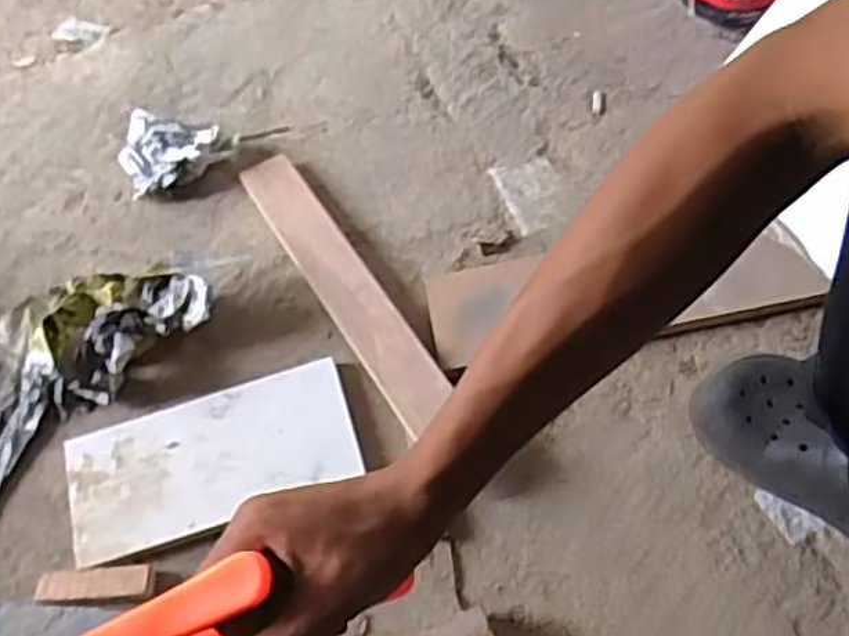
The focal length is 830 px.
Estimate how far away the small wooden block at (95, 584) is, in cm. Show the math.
Endpoints: (33, 590), (156, 582)
True size ≈ 11.1 cm
Apparent size = √((156 − 33)² + (590 − 582)²) = 123 px
Depth = focal length × true size ÷ apparent size = 830 × 11.1 ÷ 123 = 74.9 cm
